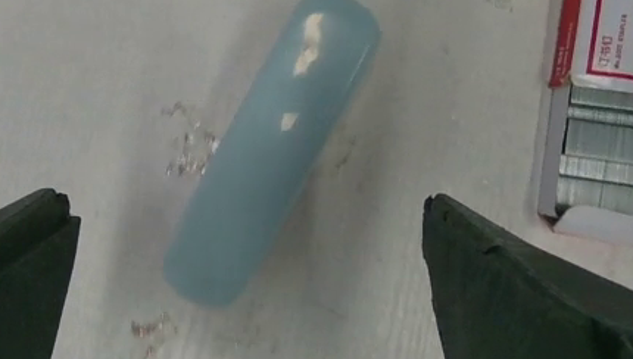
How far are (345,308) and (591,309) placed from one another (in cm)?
15.4

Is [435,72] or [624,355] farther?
[435,72]

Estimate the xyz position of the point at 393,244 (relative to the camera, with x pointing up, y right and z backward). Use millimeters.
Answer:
(-23, 27, -235)

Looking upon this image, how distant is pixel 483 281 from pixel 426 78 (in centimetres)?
13.8

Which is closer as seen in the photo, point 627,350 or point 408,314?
point 627,350

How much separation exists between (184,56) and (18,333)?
0.454ft

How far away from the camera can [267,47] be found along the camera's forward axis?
233 millimetres

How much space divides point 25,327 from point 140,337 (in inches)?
4.56

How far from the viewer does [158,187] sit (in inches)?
9.08

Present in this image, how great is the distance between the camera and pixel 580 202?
0.231 metres

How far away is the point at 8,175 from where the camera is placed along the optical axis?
22.8cm

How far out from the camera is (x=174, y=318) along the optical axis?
231 mm

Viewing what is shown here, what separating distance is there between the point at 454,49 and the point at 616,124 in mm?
61

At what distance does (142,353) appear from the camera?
0.230 meters

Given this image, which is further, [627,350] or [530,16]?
[530,16]

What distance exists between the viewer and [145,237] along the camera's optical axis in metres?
0.230

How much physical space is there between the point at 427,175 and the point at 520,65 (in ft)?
0.175

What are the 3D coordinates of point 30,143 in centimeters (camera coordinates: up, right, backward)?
(1.3, -10.6, -22.8)

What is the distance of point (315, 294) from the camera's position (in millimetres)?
233

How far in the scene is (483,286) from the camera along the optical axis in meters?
0.110

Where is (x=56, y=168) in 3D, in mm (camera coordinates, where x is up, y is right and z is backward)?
(4, -96, -229)
